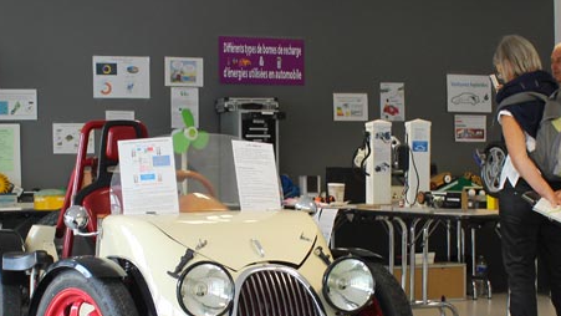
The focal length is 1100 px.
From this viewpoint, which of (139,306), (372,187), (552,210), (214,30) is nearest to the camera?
(139,306)

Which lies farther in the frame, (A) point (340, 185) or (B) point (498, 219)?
(A) point (340, 185)

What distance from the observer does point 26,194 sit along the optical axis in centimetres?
817

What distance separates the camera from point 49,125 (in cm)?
856

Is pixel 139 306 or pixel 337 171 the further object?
pixel 337 171

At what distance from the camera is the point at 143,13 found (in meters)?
8.89

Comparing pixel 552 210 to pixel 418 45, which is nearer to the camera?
pixel 552 210

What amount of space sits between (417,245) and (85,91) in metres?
2.98

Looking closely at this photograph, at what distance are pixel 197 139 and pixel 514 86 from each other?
1.65m

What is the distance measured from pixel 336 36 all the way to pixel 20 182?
3.02 m

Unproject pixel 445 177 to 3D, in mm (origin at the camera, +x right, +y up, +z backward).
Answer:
(1272, -148, -8550)

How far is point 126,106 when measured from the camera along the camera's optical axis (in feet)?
28.9

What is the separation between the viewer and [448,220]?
6666mm

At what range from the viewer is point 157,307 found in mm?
3753

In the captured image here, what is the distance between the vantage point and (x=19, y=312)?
521cm

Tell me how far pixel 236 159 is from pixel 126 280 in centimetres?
73

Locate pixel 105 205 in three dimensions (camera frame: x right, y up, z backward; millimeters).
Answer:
(-791, -216, -4940)

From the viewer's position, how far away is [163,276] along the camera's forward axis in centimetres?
382

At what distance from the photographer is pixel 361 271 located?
4.00 metres

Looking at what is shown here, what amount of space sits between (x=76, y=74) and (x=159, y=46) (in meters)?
0.73

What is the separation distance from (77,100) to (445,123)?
3.40 m

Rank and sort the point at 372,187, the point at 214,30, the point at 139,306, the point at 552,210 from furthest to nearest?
the point at 214,30 → the point at 372,187 → the point at 552,210 → the point at 139,306

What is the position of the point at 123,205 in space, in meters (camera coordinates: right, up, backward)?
(-0.61, -0.19, -4.26)
